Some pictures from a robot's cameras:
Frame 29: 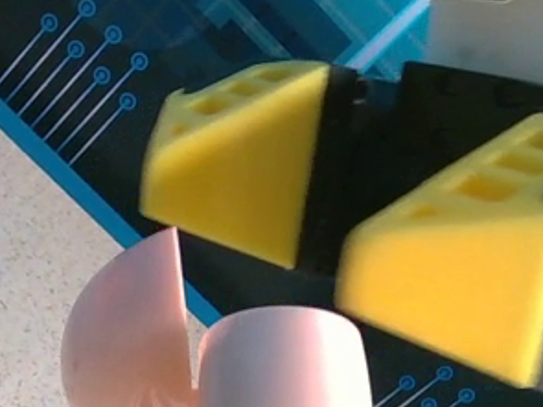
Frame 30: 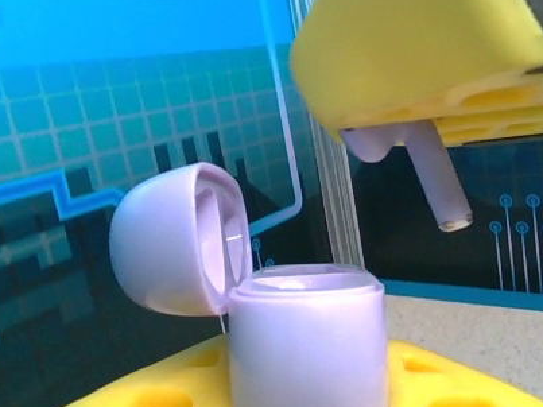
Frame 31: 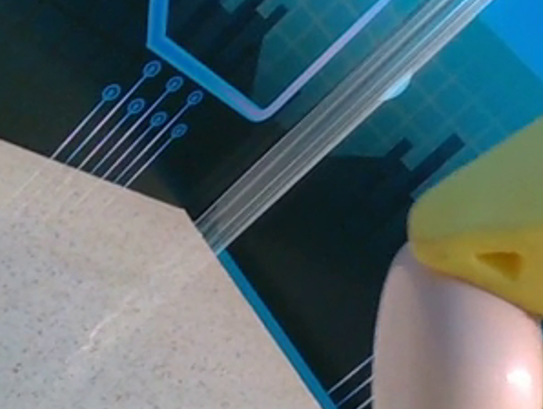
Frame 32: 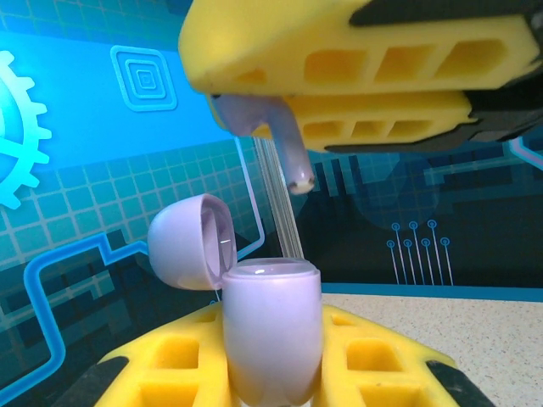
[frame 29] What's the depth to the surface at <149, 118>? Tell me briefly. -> Somewhere near 747mm.
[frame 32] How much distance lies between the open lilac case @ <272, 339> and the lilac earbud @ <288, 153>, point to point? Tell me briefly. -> Somewhere around 37mm.
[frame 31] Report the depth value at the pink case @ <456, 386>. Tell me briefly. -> I'd say 98mm.
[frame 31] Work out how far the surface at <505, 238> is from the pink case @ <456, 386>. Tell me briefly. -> Close to 22mm.
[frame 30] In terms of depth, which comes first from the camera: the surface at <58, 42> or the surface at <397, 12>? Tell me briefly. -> The surface at <397, 12> sits closer.
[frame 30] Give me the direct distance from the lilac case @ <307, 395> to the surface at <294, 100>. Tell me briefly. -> Best guess: 785mm.
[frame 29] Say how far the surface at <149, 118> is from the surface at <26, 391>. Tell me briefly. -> Looks like 349mm.
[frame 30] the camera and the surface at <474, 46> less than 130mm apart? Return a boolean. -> True
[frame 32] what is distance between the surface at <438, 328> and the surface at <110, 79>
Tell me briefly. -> 686mm
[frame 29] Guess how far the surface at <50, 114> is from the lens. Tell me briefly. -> Maybe 760mm.
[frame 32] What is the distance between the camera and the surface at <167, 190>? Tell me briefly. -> It's about 609mm away.
